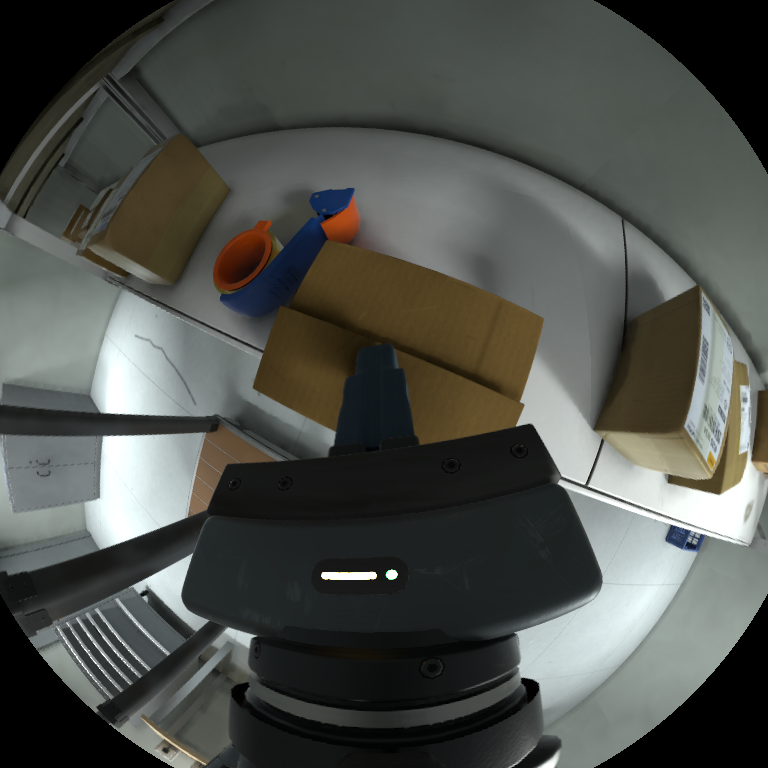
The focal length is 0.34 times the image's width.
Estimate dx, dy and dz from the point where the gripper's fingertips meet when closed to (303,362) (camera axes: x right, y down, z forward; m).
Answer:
(-0.051, -0.004, 0.017)

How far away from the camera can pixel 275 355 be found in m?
0.174

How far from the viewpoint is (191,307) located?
1.045 feet

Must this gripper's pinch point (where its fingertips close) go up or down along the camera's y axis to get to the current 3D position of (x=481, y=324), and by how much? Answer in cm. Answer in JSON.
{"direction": "up", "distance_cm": 2.9}

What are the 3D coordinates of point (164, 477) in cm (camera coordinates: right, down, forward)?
(-119.7, 51.0, 102.3)

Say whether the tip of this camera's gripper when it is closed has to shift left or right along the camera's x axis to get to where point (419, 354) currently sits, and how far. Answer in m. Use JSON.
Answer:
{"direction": "right", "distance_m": 0.025}

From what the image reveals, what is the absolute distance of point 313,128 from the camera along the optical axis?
0.348m

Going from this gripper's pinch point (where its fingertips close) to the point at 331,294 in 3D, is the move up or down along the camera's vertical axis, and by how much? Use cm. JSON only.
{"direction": "up", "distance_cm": 5.4}

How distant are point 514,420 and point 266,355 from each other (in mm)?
172

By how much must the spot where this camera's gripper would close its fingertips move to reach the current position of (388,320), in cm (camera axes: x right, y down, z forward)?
(0.5, -3.2, 1.9)

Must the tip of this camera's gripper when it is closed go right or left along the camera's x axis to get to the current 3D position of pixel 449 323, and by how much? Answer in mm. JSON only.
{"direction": "right", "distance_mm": 46}

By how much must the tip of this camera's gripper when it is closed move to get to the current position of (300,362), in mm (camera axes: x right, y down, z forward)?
(-54, -4, 17)

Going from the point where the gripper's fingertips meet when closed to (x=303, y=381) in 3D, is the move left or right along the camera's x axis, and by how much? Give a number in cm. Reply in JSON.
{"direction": "left", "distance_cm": 5.1}

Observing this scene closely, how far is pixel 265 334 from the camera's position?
0.296 metres

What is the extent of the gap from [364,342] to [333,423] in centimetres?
5.6

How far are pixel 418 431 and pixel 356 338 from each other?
6.9cm

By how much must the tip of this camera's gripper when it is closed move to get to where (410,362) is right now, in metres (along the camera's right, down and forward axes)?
(0.018, -0.002, 0.005)

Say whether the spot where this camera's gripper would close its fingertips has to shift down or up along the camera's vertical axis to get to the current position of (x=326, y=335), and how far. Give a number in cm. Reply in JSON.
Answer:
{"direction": "up", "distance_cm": 2.1}

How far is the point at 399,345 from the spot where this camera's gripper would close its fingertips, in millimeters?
25

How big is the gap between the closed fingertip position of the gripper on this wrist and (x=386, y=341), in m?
0.025
